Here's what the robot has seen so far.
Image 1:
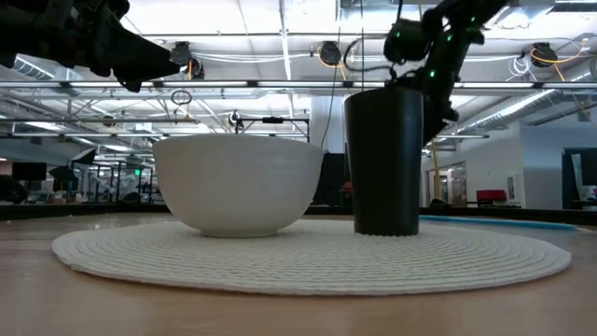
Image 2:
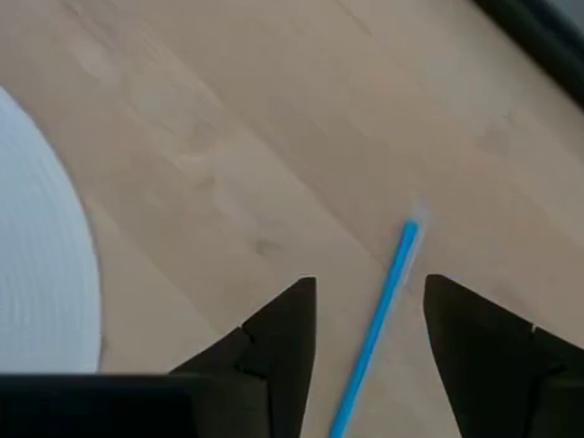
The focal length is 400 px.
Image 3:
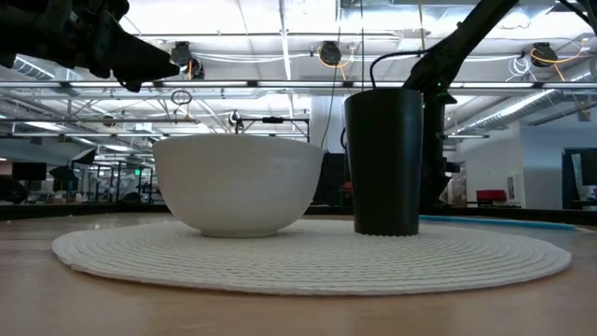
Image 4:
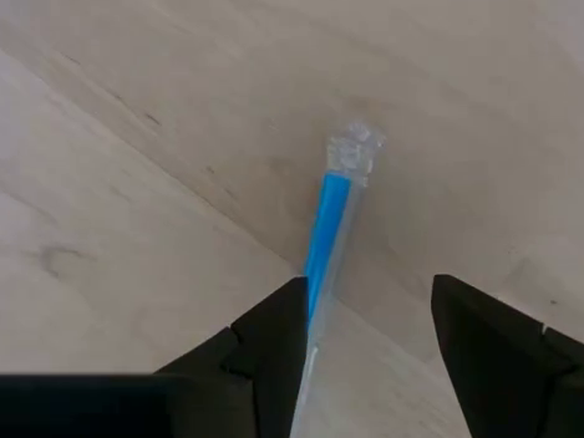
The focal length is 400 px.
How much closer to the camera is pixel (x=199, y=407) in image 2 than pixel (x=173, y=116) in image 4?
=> 0.076 m
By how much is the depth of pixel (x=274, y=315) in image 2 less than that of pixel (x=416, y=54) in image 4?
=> 0.025 m
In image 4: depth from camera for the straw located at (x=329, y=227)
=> Roughly 0.113 m
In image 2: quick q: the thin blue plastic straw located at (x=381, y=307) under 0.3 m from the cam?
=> Yes
